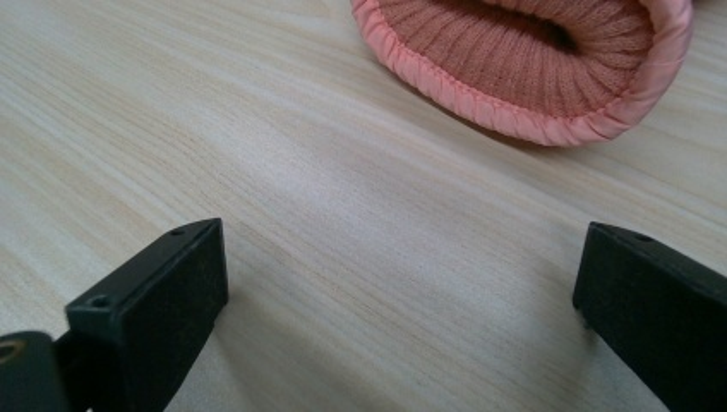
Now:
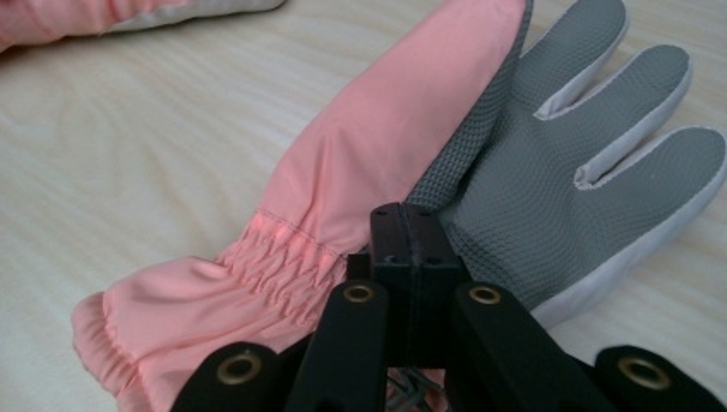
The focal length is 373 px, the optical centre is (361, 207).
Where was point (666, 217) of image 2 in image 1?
out of view
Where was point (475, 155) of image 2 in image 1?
out of view
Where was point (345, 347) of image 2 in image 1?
on the gripper
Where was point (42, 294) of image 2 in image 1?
[147, 44]
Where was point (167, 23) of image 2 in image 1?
out of view
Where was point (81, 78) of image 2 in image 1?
out of view
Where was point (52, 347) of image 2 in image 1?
[166, 81]
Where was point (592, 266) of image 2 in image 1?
out of view
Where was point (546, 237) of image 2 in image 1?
out of view
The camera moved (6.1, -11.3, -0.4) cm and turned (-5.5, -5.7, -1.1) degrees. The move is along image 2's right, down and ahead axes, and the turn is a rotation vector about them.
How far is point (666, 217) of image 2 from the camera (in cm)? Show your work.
Match in image 1: out of view, so can't triangulate
Estimated depth: about 9.7 cm
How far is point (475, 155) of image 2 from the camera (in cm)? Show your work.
Match in image 1: out of view, so can't triangulate
Estimated depth: about 12.9 cm
